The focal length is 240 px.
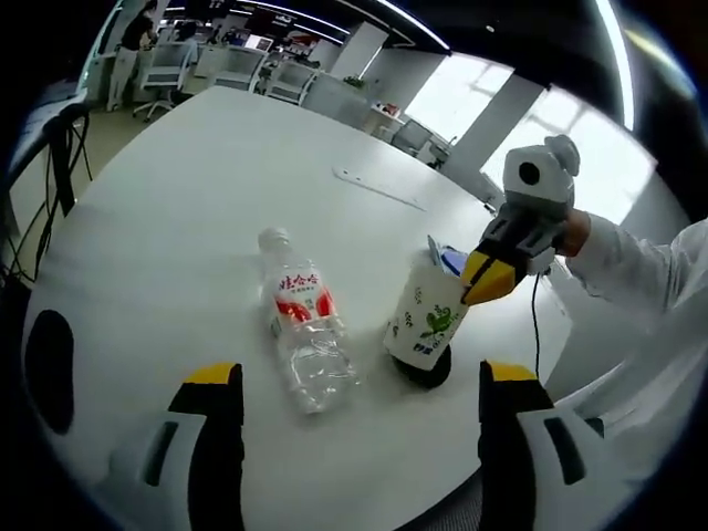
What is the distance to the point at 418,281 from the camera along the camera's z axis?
0.19 m

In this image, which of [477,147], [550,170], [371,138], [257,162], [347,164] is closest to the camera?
[550,170]

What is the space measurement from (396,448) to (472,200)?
1.46 metres

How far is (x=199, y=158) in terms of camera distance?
28.9cm

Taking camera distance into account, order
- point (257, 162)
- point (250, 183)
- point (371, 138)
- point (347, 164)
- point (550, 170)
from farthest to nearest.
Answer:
point (371, 138) → point (347, 164) → point (257, 162) → point (250, 183) → point (550, 170)

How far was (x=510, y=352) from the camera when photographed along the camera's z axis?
0.39 meters

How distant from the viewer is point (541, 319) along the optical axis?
67.4 centimetres

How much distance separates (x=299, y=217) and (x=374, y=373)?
23.1cm

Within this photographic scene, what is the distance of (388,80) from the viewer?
4.34 metres

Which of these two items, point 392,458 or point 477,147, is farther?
point 477,147

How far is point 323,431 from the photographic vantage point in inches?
6.11

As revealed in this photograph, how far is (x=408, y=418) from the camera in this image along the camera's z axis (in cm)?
20.0

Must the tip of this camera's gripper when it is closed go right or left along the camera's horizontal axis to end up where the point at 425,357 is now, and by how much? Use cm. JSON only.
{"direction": "right", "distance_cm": 6.0}

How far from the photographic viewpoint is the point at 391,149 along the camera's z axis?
0.98m

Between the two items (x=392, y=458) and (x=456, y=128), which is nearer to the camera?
(x=392, y=458)

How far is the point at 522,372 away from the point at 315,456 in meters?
0.16

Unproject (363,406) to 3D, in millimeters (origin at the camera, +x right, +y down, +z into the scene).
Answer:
(2, 135, 189)

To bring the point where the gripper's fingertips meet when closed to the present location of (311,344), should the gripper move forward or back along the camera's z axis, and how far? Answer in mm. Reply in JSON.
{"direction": "forward", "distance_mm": 37}

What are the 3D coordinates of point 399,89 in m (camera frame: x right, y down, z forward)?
(0.852, -3.843, 4.055)

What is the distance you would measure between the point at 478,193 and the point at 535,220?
2.88 m

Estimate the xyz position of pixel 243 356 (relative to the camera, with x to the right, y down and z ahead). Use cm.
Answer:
(-9.8, 7.8, 16.5)

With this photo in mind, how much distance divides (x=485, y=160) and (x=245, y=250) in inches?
125.18

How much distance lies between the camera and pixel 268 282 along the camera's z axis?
0.606 feet

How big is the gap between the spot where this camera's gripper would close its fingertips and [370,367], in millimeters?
115

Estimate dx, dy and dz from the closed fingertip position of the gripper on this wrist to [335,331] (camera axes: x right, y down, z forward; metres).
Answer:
(-0.017, 0.002, 0.048)

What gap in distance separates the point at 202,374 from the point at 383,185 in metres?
0.59
